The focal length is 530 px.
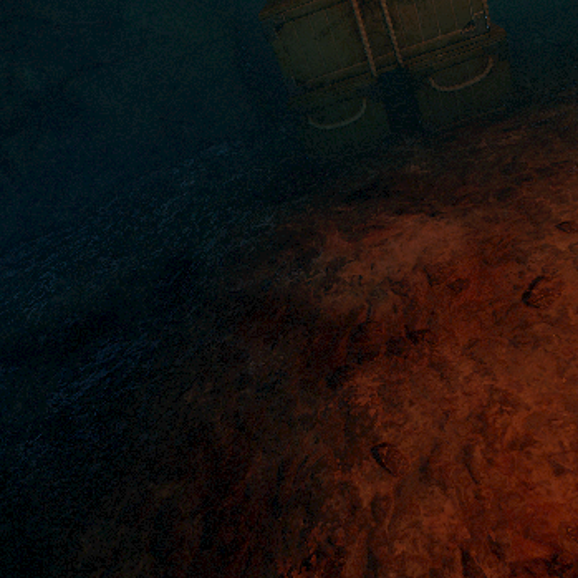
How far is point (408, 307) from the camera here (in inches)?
142

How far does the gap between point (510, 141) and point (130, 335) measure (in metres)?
3.89

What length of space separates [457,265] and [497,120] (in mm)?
2347

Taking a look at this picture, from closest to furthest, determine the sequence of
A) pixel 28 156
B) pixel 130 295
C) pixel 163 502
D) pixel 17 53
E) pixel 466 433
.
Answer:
pixel 466 433 → pixel 163 502 → pixel 130 295 → pixel 17 53 → pixel 28 156

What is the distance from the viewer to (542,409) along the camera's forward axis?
8.66 feet

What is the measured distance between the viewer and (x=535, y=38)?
6620mm

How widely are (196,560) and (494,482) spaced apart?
5.01ft

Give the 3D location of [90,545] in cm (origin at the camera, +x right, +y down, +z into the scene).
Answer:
(-105, 136, 300)

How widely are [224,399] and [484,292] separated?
1.90m

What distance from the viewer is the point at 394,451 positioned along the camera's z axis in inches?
107

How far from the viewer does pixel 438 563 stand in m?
2.22

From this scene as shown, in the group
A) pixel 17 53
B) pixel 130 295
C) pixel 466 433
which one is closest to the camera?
pixel 466 433

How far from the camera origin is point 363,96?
17.5 ft

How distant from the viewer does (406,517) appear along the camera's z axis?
2.41 metres

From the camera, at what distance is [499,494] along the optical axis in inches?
94.2

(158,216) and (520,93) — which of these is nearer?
(520,93)

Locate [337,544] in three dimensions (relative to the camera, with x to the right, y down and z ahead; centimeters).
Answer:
(22, 113, 243)

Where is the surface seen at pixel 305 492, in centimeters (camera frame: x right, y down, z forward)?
(9, 101, 273)

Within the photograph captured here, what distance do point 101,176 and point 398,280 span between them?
5826 mm

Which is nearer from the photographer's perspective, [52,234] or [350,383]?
[350,383]

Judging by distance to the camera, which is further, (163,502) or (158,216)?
(158,216)

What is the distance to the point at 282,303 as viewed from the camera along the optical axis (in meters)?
4.20

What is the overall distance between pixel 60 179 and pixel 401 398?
22.4 feet
